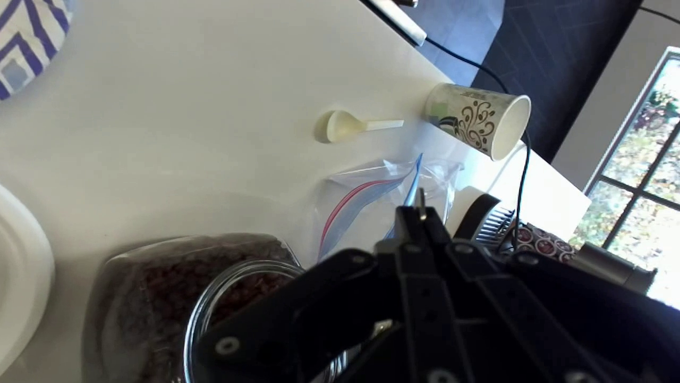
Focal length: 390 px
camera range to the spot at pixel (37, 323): 0.283 metres
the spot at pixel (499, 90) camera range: 2.526 metres
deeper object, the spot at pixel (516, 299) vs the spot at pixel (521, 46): the spot at pixel (521, 46)
